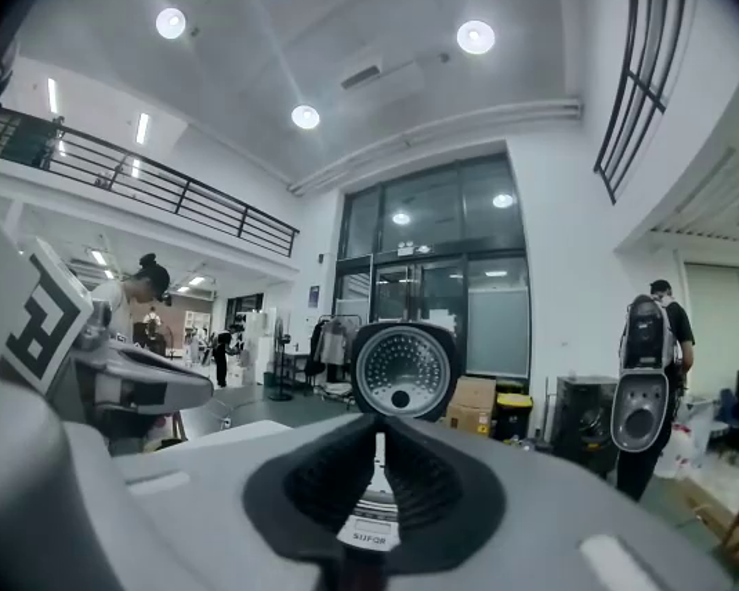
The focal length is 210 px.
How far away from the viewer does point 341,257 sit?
4487 mm

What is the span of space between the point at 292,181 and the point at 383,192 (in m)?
2.381

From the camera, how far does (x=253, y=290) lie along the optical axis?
5.879 metres

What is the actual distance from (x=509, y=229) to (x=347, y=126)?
3376mm

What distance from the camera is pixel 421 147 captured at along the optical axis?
349.1 cm

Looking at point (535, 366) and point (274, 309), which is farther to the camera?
point (274, 309)

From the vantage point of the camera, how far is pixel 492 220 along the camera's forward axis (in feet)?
9.609

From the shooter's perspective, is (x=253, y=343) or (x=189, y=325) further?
(x=189, y=325)

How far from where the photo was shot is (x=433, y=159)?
11.375 ft

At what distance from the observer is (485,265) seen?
285.5 cm

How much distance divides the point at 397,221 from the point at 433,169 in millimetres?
1277

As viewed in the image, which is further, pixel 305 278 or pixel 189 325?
pixel 189 325

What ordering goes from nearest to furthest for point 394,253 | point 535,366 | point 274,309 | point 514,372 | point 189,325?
1. point 535,366
2. point 514,372
3. point 394,253
4. point 274,309
5. point 189,325

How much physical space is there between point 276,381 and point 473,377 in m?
3.650

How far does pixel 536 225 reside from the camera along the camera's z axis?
2261 millimetres

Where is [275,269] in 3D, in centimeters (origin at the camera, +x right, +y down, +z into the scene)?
(-198.9, -55.9, 425.9)

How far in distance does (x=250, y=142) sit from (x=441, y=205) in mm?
4056

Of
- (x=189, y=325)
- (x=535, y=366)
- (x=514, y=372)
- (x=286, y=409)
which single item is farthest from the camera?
(x=189, y=325)

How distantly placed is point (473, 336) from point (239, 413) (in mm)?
3434

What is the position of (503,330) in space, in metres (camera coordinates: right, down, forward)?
(1.852, 0.464, 2.532)

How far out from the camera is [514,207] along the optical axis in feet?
9.099

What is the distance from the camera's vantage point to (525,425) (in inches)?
64.32

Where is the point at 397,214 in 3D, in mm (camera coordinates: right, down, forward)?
(530, -1601, 3986)
